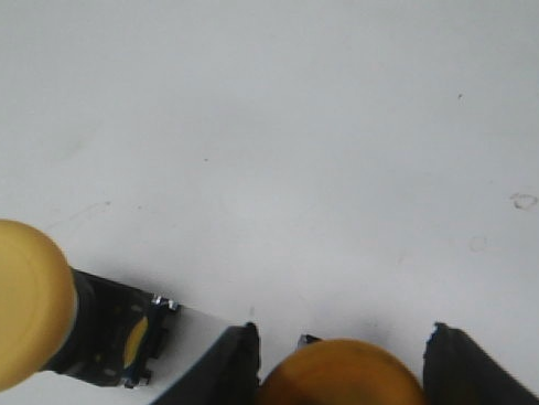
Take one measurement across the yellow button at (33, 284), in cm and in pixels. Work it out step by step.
Actual size ≈ 3.2 cm
Edges: (33, 228), (33, 373)
Apparent size = 373 − 228 = 145 px
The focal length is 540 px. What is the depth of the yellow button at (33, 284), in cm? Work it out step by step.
Depth = focal length × actual size / apparent size = 540 × 3.2 / 145 = 11.9 cm
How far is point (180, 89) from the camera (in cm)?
21.5
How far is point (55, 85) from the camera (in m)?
0.216
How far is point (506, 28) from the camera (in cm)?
21.9
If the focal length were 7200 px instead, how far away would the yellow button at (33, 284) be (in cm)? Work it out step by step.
Depth = focal length × actual size / apparent size = 7200 × 3.2 / 145 = 158.9 cm
